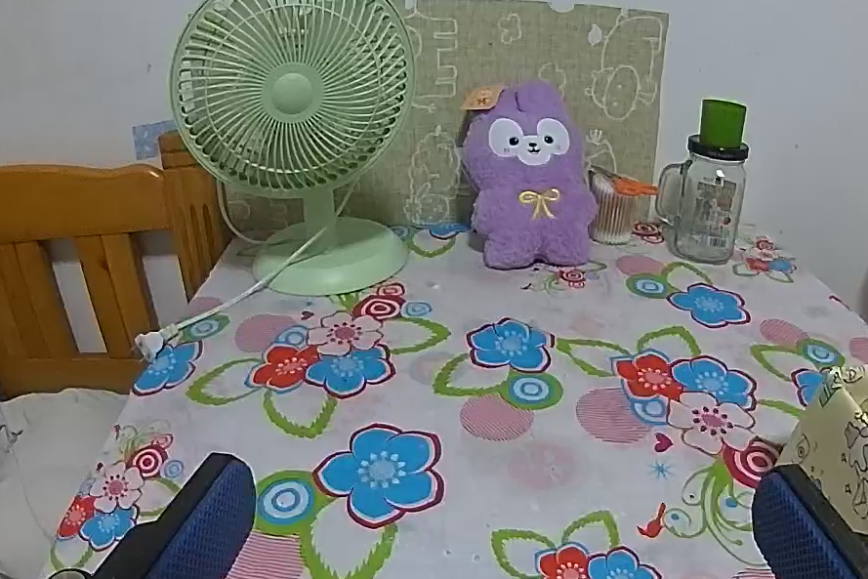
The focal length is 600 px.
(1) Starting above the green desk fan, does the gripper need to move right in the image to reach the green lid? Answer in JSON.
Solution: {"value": "yes"}
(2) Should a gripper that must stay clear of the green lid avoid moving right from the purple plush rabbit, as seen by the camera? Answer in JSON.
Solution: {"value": "yes"}
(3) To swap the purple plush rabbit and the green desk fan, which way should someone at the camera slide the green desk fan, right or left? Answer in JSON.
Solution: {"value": "right"}
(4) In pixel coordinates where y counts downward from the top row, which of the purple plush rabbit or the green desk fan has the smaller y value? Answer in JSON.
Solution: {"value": "the green desk fan"}
